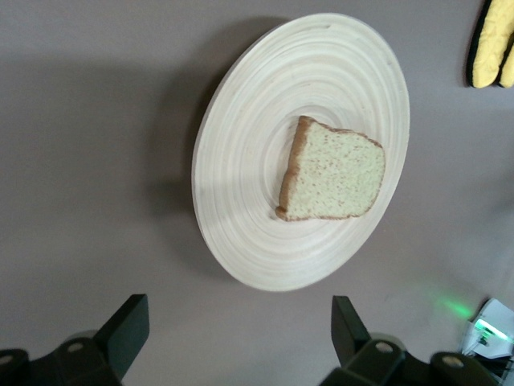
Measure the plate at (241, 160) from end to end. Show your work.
Real span ~ 29.1 cm
Edge pixels: (236, 278), (363, 23)
Apparent span = sqrt((363 - 236)**2 + (278 - 23)**2) = 285 px
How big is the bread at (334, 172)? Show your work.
Real span ~ 11.0 cm
Edge pixels: (322, 218), (346, 129)
Apparent span = sqrt((346 - 322)**2 + (218 - 129)**2) = 92 px
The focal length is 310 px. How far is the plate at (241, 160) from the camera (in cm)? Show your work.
Depth = focal length * real span / apparent span = 310 * 29.1 / 285 = 31.7 cm
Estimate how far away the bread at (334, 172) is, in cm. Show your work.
Depth = focal length * real span / apparent span = 310 * 11.0 / 92 = 37.1 cm
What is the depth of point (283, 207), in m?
0.36
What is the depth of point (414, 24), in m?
0.42
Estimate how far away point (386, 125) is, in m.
0.40
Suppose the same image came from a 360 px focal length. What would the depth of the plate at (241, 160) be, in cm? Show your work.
Depth = focal length * real span / apparent span = 360 * 29.1 / 285 = 36.8 cm
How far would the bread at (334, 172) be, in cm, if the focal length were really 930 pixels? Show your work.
Depth = focal length * real span / apparent span = 930 * 11.0 / 92 = 111.2 cm
